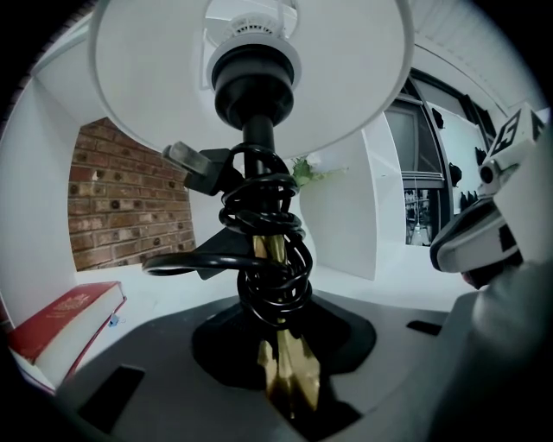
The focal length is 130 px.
Okay, the surface at <386, 238> versus the surface at <321, 212>: which one's closer to the camera?
A: the surface at <386, 238>
B: the surface at <321, 212>
B

Camera distance of the surface at <339, 156>?
A: 0.245 m
B: 0.120 m
C: 0.059 m
A

Quick one: depth of the surface at <323, 183>?
A: 0.622 m
B: 0.295 m
B

I'm trying to figure out how much farther back the surface at <342, 227> is than the surface at <373, 250>. Any idea?
A: 0.057 m
B: 0.124 m
A

depth of the surface at <312, 242>
A: 0.680 m
B: 0.361 m
C: 0.192 m
B

In the actual world, the surface at <386, 238> is how far from the surface at <339, 156>?
A: 0.586 m
B: 0.360 m
B

